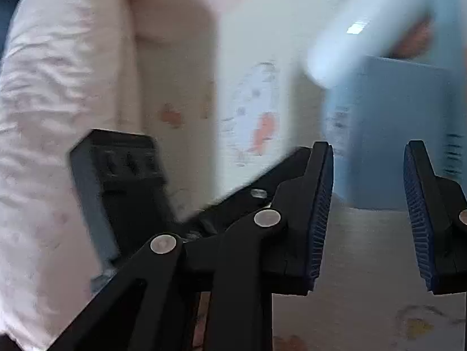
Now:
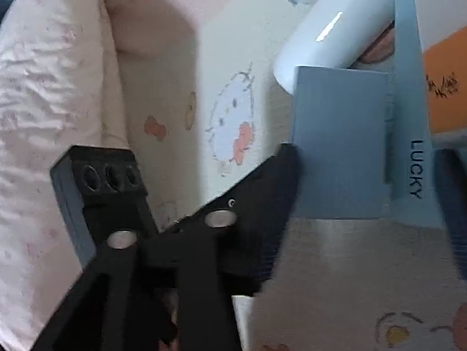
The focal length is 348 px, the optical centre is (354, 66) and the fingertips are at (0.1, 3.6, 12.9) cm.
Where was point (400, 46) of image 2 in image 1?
[439, 42]
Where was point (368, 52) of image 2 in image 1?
[402, 47]
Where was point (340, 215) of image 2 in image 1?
[380, 206]
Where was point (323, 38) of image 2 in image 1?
[356, 31]
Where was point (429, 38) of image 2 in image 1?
out of view
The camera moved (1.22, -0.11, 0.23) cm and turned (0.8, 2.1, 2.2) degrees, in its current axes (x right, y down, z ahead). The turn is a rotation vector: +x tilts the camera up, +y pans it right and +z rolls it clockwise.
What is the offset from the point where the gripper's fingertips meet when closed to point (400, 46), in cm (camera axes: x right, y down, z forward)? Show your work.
Match in image 1: (439, 42)
Lens distortion: small
Corrected for the turn = (439, 42) rotated by (-0.8, -2.1, -2.2) degrees = (425, 44)
Shift in x = 425 - 400 = 25 px
Pixels from centre = 425 - 354 = 71 px
Depth = (focal length × move right - pixels from centre × move ahead) / shift = (348 × 1.22 - 71 × 0.23) / 25 = (424.56 - 16.33) / 25 = 408.23 / 25 = 16.3 cm
Right of the camera = (x - centre x) × depth / focal length = (400 - 354) × 16.3 / 348 = 2.2 cm
Down from the camera = (y - centre y) × depth / focal length = (46 - 66) × 16.3 / 348 = -0.9 cm
From the fingertips = (right, down, depth) - fingertips = (2.2, -0.9, 16.3) - (0.1, 3.6, 12.9) = (2.1, -4.5, 3.4) cm
Would closing now pinch that exact spot? no
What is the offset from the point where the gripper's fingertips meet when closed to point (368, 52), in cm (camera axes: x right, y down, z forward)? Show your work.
Match in image 1: (402, 47)
Lens distortion: small
Corrected for the turn = (402, 47) rotated by (-0.8, -2.1, -2.2) degrees = (388, 50)
Shift in x = 388 - 368 = 20 px
Pixels from centre = 388 - 354 = 34 px
Depth = (focal length × move right - pixels from centre × move ahead) / shift = (348 × 1.22 - 34 × 0.23) / 20 = (424.56 - 7.82) / 20 = 416.74 / 20 = 20.8 cm
Right of the camera = (x - centre x) × depth / focal length = (368 - 354) × 20.8 / 348 = 0.8 cm
Down from the camera = (y - centre y) × depth / focal length = (52 - 66) × 20.8 / 348 = -0.8 cm
From the fingertips = (right, down, depth) - fingertips = (0.8, -0.8, 20.8) - (0.1, 3.6, 12.9) = (0.7, -4.4, 7.9) cm
Would closing now pinch that exact spot? no
